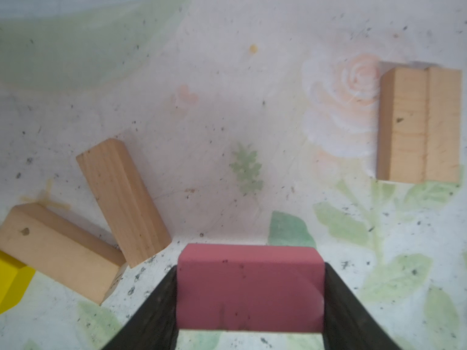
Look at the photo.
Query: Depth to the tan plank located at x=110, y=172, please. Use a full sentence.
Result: The camera is separated from the tan plank located at x=110, y=172 by 13.0 centimetres.
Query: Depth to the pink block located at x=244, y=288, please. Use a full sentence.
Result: The camera is separated from the pink block located at x=244, y=288 by 8.4 centimetres.
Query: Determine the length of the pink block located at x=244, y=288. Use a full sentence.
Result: The longest side of the pink block located at x=244, y=288 is approximately 6.0 centimetres.
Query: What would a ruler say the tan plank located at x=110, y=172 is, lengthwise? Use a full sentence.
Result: The length of the tan plank located at x=110, y=172 is about 7.4 centimetres.
